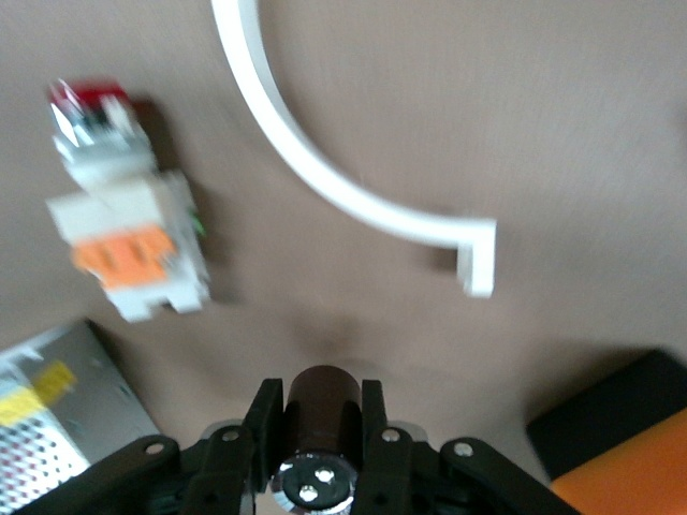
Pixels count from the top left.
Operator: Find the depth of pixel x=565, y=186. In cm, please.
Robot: around 15.2 cm
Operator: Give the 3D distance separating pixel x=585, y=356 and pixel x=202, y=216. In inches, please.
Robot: around 6.6 in
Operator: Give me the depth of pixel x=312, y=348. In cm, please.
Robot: around 17.8 cm
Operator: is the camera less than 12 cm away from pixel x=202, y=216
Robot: no
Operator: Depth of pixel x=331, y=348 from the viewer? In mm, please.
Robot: around 178 mm
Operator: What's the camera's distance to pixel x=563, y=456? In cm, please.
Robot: around 16.5 cm
